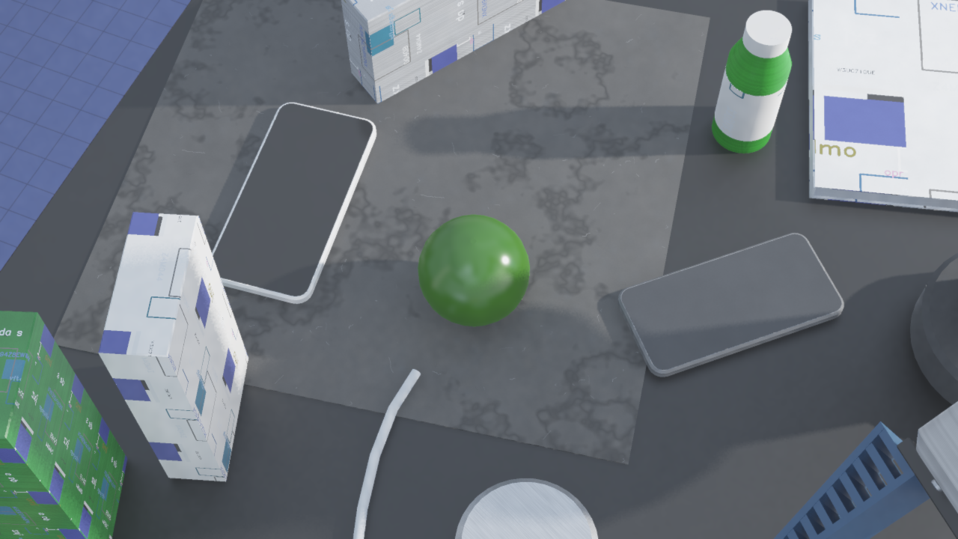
Input: Where along the depth axis is the bottle at (754, 84), counting from the camera?
Output: 35.1 inches
Input: From this vantage point, how far off is the phone at (729, 304)?
Output: 34.8 inches
Input: What's the distance to the ball at (474, 270) from the camera position?
Output: 32.6 inches
